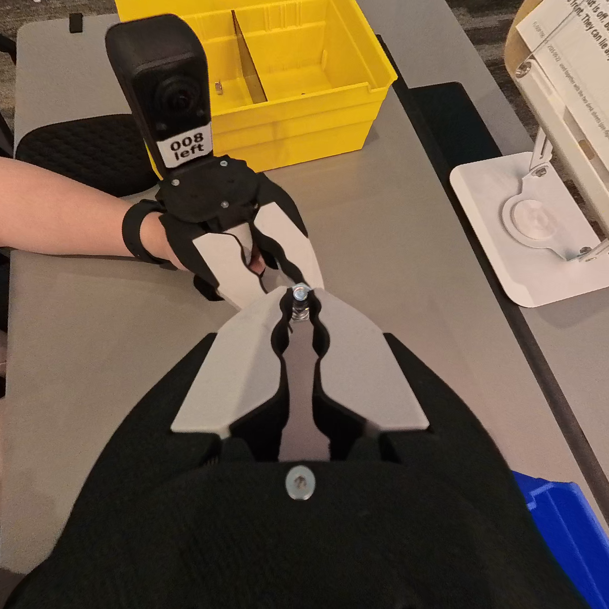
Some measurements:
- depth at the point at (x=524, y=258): 34.3 centimetres
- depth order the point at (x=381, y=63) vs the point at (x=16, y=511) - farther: The point at (x=381, y=63)
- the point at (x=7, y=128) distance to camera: 99.6 centimetres
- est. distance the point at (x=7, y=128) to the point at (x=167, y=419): 162.3 centimetres
